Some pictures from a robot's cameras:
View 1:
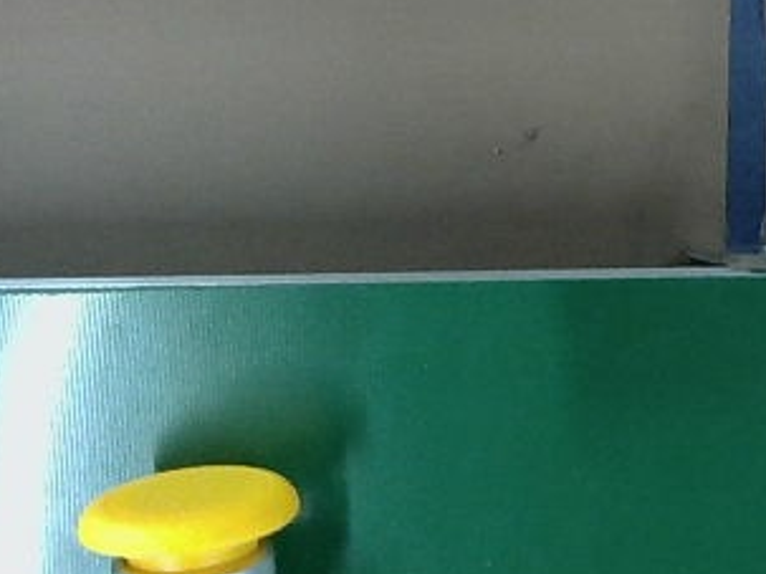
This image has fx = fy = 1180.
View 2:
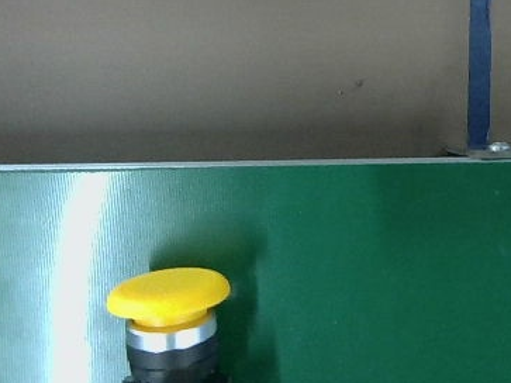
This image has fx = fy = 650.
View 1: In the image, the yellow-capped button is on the left.
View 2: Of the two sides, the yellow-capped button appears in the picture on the left.
